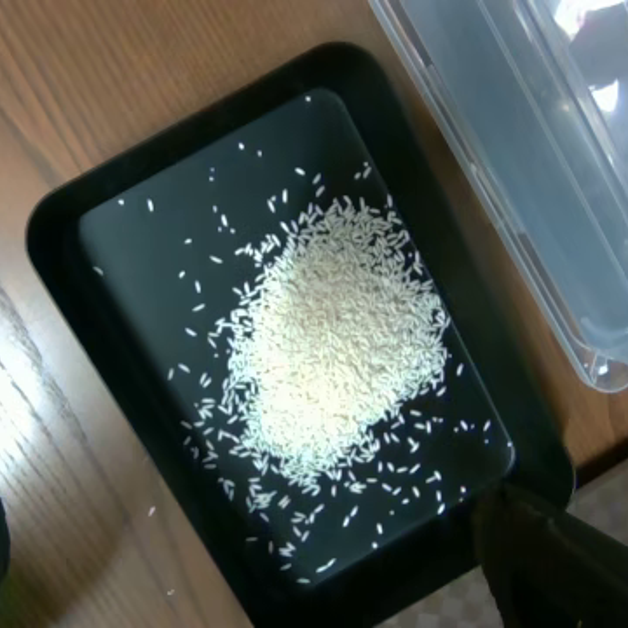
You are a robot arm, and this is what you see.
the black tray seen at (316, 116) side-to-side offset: 4.2cm right.
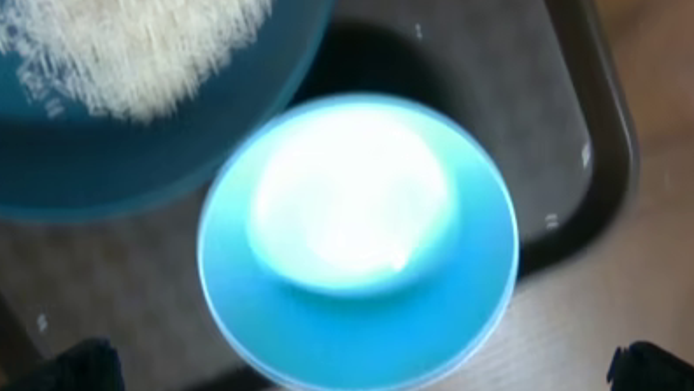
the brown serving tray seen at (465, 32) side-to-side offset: 4.2cm right.
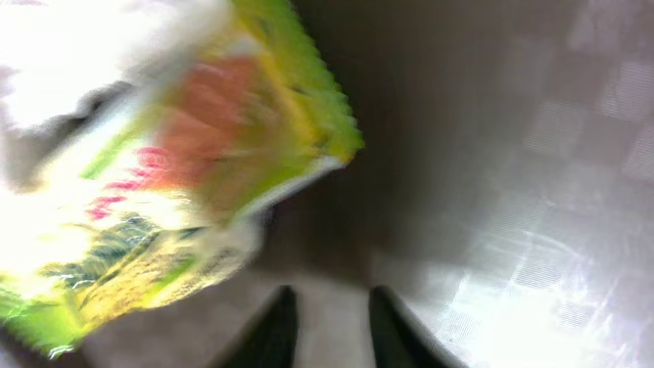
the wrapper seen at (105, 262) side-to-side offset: 6.2cm left.
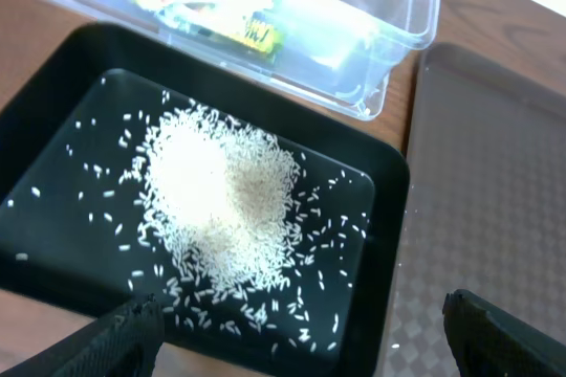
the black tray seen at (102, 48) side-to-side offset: 15.1cm left.
